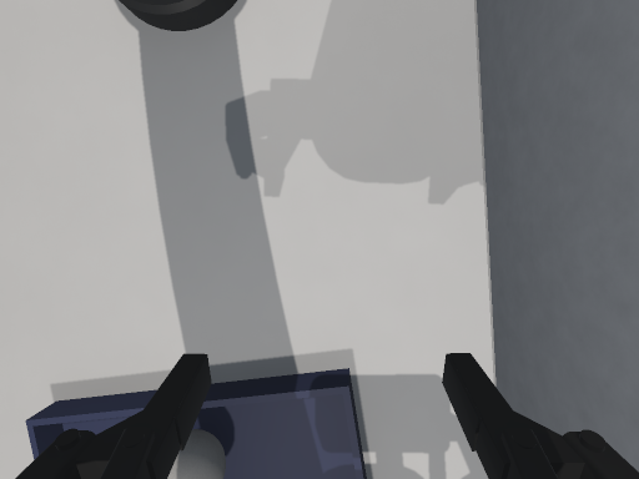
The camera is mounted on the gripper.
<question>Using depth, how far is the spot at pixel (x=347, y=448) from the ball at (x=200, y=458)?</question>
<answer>8.4 cm</answer>
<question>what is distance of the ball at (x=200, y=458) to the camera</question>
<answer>About 18.4 cm.</answer>
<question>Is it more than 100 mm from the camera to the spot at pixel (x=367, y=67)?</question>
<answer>Yes.</answer>
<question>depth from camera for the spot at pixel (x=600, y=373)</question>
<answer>Maybe 60.2 cm.</answer>
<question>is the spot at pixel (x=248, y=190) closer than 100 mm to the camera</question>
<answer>No.</answer>
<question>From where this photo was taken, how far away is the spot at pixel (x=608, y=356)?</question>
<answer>Around 58.0 cm.</answer>
